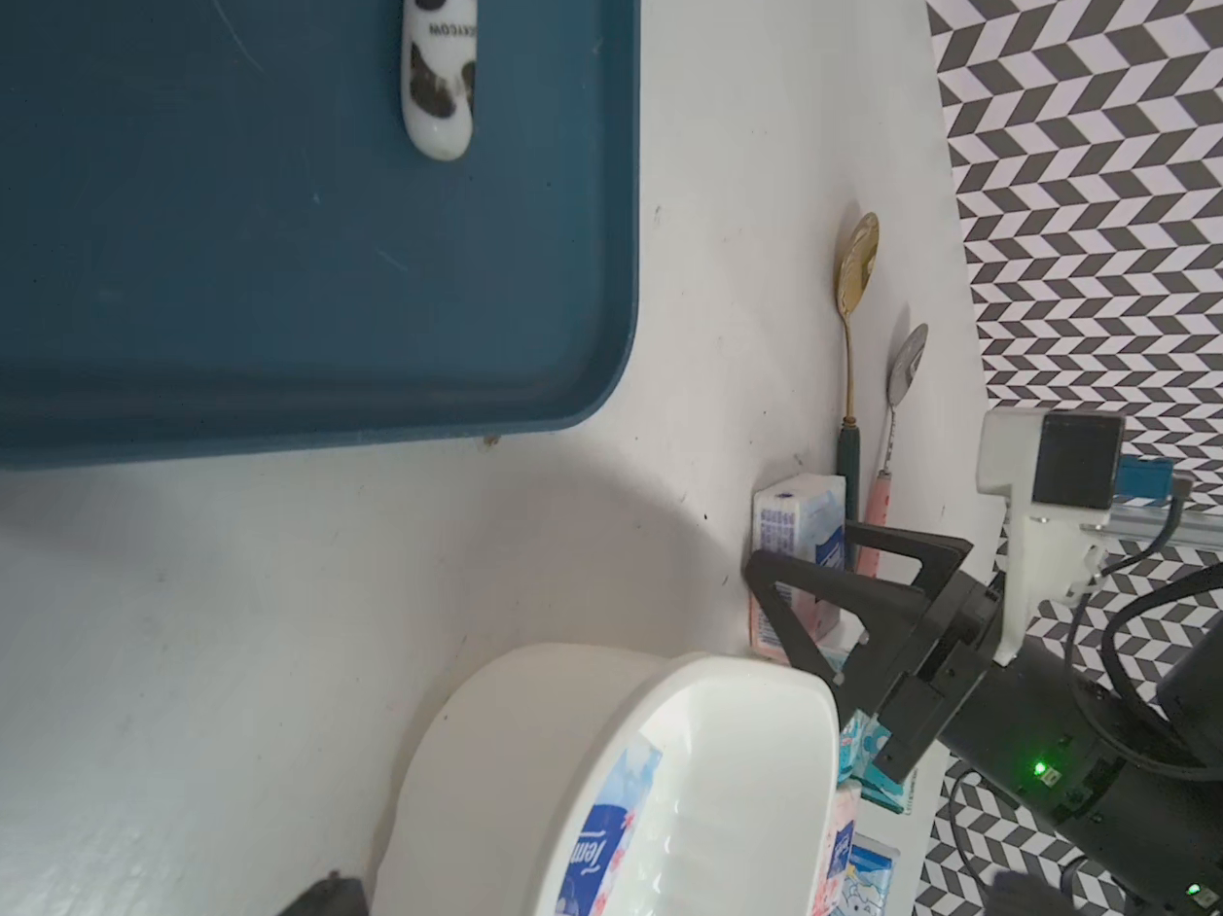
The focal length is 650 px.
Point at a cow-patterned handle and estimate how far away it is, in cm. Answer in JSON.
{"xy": [440, 30], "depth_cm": 13.8}
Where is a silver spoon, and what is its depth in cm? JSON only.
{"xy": [904, 368], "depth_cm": 43.8}
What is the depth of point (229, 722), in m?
0.140
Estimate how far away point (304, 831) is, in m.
0.156
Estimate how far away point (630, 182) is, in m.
0.192
